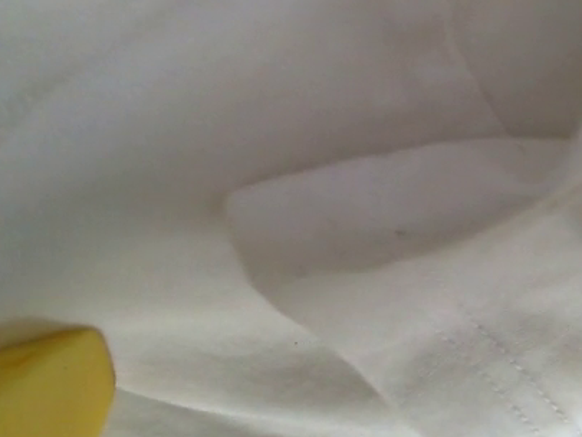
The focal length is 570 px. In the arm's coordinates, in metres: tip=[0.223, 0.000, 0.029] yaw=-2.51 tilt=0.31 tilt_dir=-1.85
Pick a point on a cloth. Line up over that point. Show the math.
Cloth: pixel (387, 164)
Spot straight below the gripper: (362, 310)
Error right in the image ~ 0.006 m
Error up in the image ~ 0.027 m
Image right, in the arm's axes = (cos(yaw), sin(yaw)) = (cos(-2.51), sin(-2.51)) = (-0.807, -0.590)
Image up, in the arm's axes = (-sin(yaw), cos(yaw)) = (0.590, -0.807)
Move = error right * image right + error up * image up = 0.006 * (-0.807, -0.590) + 0.027 * (0.590, -0.807) = (0.011, -0.025) m
Target = tip + move = (0.223, 0.000) + (0.011, -0.025) = (0.234, -0.025) m
Distance to move = sqrt(0.011**2 + (-0.025)**2) = 0.027 m
Lined up to begin with (within 0.02 m)? 0.027 >= 0.02, so no
